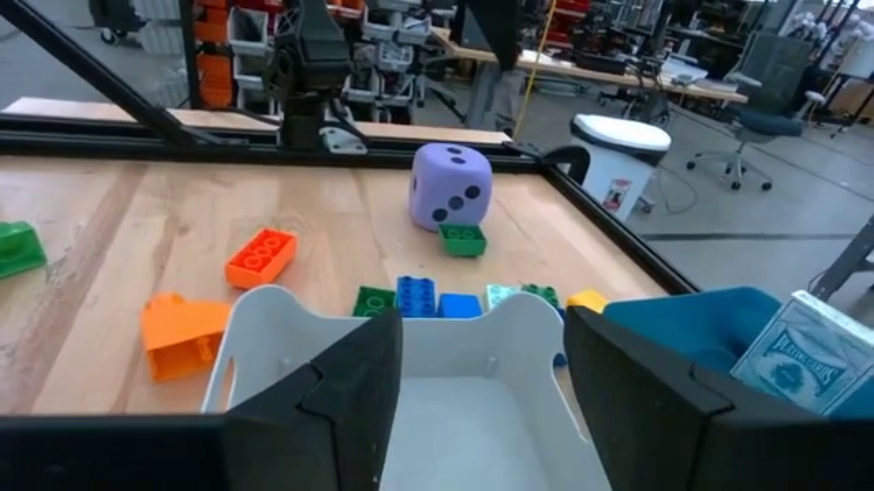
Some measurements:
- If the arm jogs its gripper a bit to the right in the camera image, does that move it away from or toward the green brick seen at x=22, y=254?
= away from
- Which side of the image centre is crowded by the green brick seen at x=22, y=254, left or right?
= left
